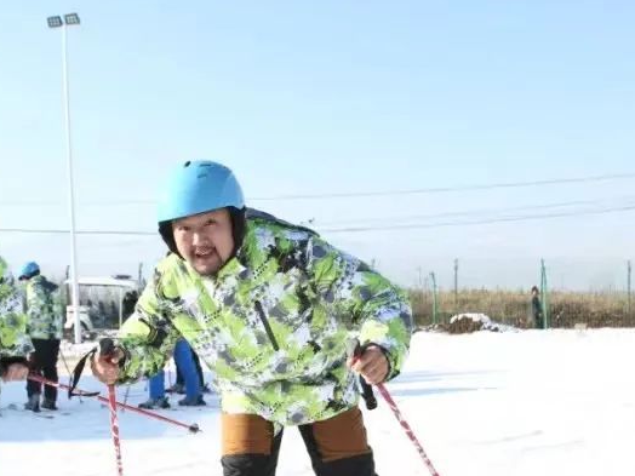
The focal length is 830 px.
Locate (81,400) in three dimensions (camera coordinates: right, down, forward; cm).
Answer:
(-365, 252, 1264)

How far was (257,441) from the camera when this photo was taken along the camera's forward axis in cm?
301

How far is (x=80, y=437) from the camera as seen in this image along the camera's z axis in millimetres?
8787

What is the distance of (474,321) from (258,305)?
22.8m

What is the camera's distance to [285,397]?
2992 mm

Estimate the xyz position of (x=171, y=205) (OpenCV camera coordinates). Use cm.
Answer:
(-50, -11, 281)

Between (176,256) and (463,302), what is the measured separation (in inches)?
1132

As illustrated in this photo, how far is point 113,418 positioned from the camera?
3.47 meters

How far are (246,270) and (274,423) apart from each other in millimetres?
593

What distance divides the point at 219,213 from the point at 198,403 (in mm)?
8880

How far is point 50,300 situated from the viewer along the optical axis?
11.3m

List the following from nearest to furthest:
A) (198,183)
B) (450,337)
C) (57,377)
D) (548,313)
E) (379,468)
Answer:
(198,183) < (379,468) < (57,377) < (450,337) < (548,313)

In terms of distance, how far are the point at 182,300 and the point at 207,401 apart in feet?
30.1

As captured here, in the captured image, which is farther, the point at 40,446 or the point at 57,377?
the point at 57,377

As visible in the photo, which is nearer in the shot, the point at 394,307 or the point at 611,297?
the point at 394,307

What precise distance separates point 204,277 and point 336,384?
2.03 feet

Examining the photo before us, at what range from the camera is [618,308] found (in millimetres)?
28553

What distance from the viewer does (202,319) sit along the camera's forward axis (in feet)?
9.86

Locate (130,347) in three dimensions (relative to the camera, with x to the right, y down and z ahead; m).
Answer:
(-0.71, 0.41, 3.11)

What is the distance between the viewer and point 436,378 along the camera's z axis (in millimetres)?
13636

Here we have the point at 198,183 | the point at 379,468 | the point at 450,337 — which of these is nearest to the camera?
the point at 198,183

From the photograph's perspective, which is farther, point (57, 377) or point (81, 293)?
point (81, 293)

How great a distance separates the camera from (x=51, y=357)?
11.7m
